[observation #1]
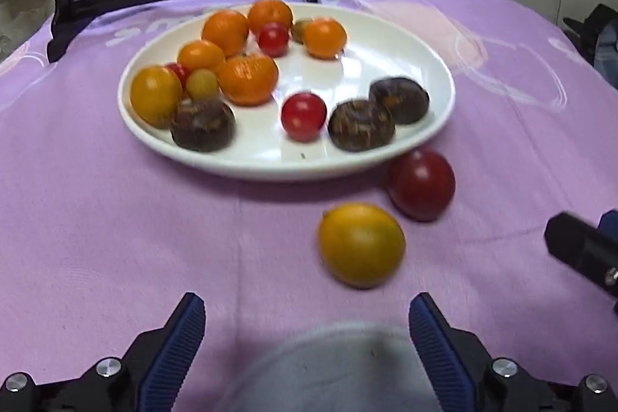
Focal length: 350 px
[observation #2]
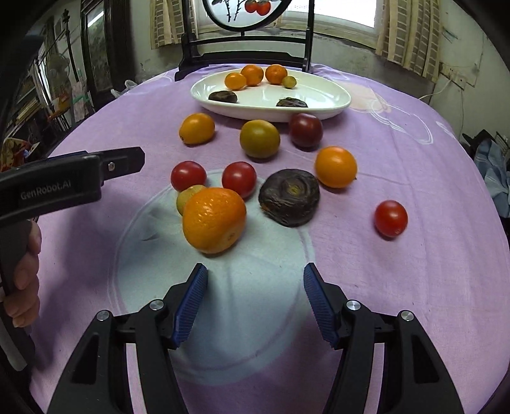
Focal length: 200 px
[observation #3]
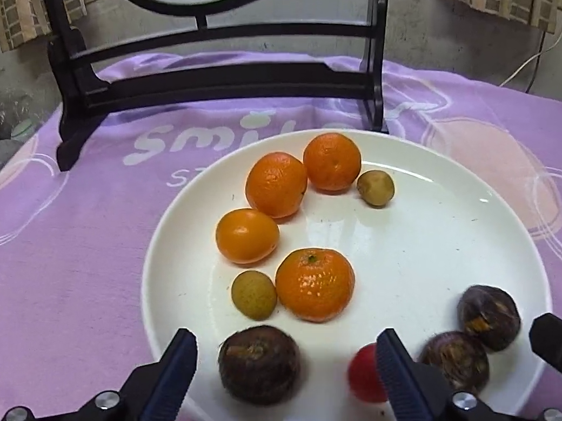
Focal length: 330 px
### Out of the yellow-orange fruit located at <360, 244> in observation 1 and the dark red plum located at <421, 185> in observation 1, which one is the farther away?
The dark red plum is more distant.

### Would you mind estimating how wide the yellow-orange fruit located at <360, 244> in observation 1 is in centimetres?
I'd put it at 4.0 cm.

